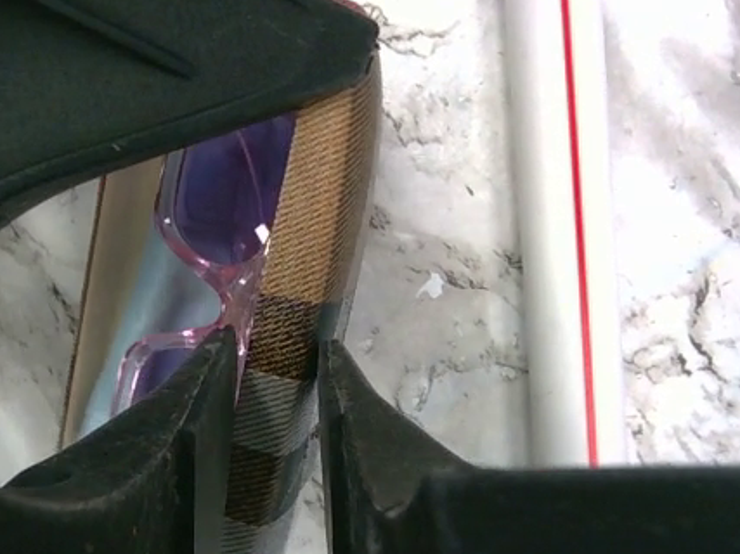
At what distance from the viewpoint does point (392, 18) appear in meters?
0.21

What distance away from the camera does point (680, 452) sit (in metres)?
0.21

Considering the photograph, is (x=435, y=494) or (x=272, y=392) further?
(x=272, y=392)

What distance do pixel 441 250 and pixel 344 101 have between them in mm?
85

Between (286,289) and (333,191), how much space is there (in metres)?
0.02

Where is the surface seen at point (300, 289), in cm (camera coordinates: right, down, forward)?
(-1.4, 0.3, 13.8)

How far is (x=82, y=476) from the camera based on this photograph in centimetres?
7.4

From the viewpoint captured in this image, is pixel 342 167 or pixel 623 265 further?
pixel 623 265

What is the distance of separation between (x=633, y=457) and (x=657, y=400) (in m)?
0.02

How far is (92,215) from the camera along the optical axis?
0.22 meters

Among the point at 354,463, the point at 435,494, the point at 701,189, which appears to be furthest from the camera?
the point at 701,189

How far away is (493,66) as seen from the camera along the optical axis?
0.21 meters

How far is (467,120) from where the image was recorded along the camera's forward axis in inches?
8.26

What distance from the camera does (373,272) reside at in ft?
0.70

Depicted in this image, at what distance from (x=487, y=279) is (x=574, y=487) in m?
0.18

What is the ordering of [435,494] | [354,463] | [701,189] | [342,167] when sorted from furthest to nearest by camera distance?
1. [701,189]
2. [342,167]
3. [354,463]
4. [435,494]

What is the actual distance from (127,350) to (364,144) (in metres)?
0.09

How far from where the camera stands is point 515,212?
21.1 cm

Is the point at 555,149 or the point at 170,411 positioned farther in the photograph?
the point at 555,149

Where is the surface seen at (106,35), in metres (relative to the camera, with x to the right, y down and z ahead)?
(-0.046, -0.042, 0.113)

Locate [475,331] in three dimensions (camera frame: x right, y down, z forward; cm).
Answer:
(3.2, 1.7, 21.4)

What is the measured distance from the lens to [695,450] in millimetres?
213

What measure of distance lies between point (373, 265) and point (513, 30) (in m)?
0.08
